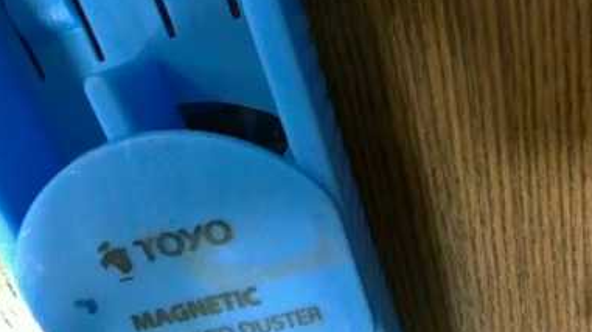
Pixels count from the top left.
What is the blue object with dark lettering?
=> A magnetic duster
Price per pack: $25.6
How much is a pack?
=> $25.6
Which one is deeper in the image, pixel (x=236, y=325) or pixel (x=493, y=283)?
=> pixel (x=493, y=283)
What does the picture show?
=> It shows a close-up of a blue plastic duster with printed lettering, lying on a brown wood-grain surface.
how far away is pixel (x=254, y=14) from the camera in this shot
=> 6.7 cm
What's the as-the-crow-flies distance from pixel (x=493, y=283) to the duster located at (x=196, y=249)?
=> 6.4 cm
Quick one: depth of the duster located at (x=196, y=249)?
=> 7.1 cm
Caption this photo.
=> A blue Toyo magnetic duster rests on a wood-grain surface.
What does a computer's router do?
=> A router passes data between networks, such as a home network and the internet.
